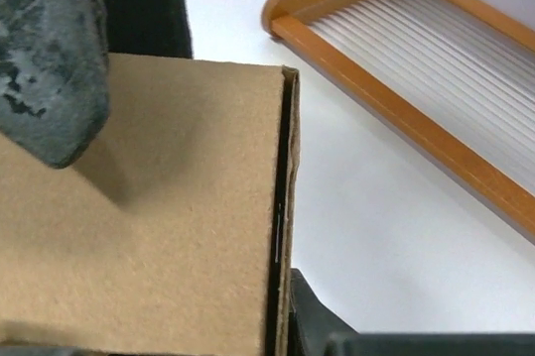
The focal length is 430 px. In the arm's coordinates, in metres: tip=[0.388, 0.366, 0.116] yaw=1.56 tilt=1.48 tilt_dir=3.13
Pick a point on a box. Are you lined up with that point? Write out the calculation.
Box: pixel (116, 254)
Going straight down, the gripper lands at: (264, 279)
Error right in the picture ≈ -0.023 m
Error up in the picture ≈ -0.036 m, ignoring height (the point only appears above the landing spot because of the viewpoint)
Picture right, in the arm's axes = (cos(yaw), sin(yaw)) = (cos(1.56), sin(1.56)) = (0.011, 1.000)
Picture up, in the arm's axes = (-sin(yaw), cos(yaw)) = (-1.000, 0.011)
Move = error right · picture right + error up · picture up = -0.023 · (0.011, 1.000) + (-0.036) · (-1.000, 0.011) = (0.036, -0.023) m
Target = tip + move = (0.388, 0.366) + (0.036, -0.023) = (0.424, 0.343) m
Distance to move = √(0.036² + (-0.023)²) = 0.043 m
Lined up (within 0.02 m)? 0.043 ≥ 0.02, so no
